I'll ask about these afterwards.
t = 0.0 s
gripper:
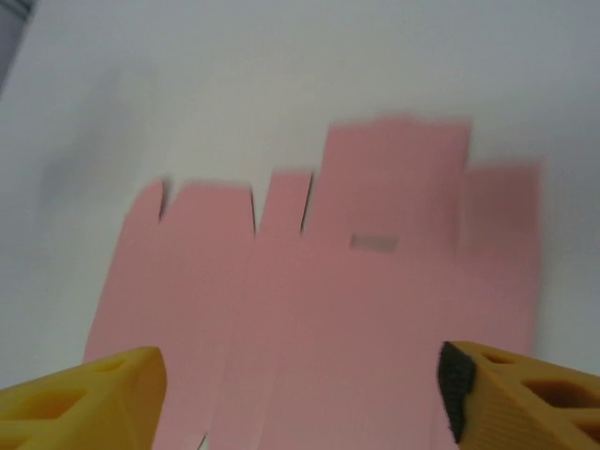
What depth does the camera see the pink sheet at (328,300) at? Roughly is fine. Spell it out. Nine inches
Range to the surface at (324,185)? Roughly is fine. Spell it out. Ten inches
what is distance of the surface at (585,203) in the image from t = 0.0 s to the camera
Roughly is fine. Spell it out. Seven inches
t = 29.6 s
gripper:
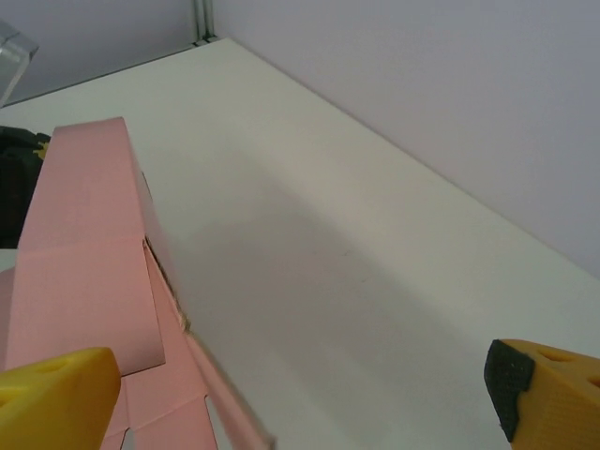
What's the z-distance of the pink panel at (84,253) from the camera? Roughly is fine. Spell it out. Six inches
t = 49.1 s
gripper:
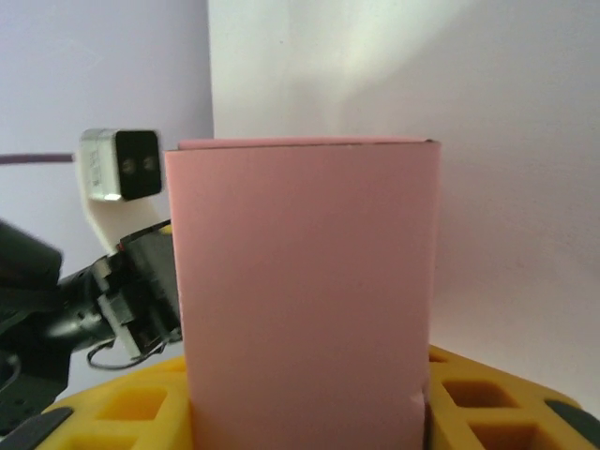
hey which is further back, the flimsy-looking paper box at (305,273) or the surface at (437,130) The surface at (437,130)
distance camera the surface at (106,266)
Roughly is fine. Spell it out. Seven inches
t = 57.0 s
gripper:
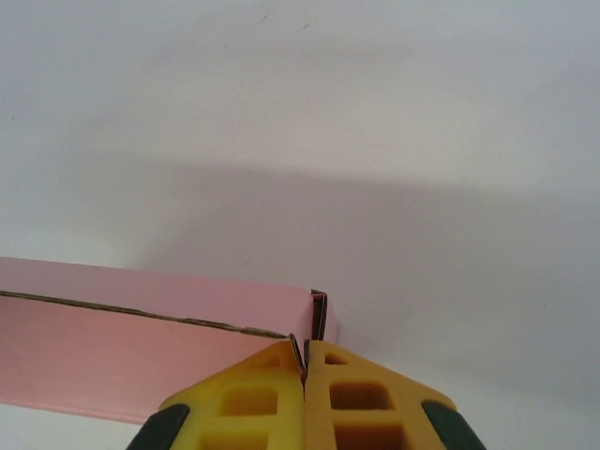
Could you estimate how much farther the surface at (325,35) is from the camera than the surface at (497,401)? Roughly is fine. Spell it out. Four inches
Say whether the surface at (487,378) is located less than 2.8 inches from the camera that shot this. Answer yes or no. No
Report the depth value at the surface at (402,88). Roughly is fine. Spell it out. Nine inches
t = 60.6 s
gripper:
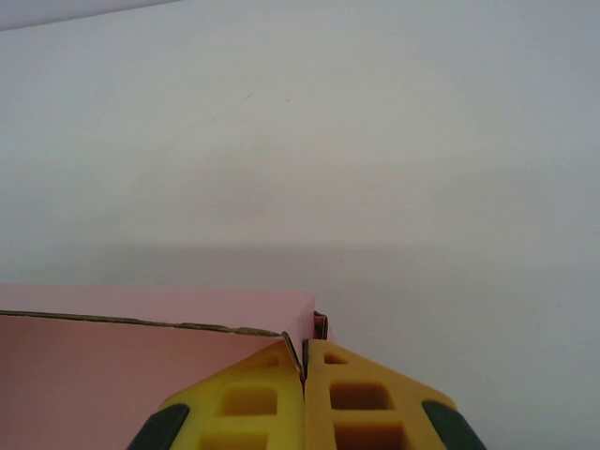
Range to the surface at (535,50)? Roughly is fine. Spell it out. Twelve inches
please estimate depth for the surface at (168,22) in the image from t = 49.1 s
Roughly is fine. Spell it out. Twenty-two inches
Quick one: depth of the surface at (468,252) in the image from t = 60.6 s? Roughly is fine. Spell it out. Eight inches
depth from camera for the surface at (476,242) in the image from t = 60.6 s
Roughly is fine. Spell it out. Eight inches
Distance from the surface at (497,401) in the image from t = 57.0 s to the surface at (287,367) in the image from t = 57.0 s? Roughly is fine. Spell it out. Five inches
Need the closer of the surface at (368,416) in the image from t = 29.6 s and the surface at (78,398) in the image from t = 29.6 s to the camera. The surface at (78,398) in the image from t = 29.6 s
